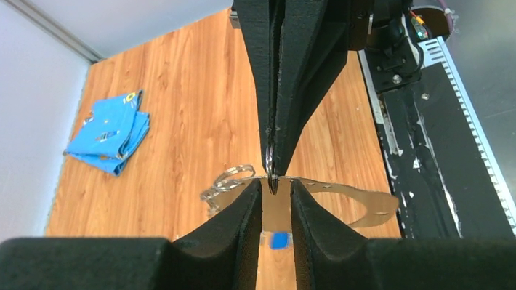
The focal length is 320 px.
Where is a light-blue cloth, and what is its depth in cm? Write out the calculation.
Location: (105, 142)
Edges: (92, 164), (136, 92)
Apparent size = sqrt((136 - 92)^2 + (164 - 92)^2) = 84 px
Physical size: about 18.6 cm
Distance = focal length * physical size / apparent size = 320 * 18.6 / 84 = 70.9 cm
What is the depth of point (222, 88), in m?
0.639
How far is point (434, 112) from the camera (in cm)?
44.9
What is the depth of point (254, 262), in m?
0.106
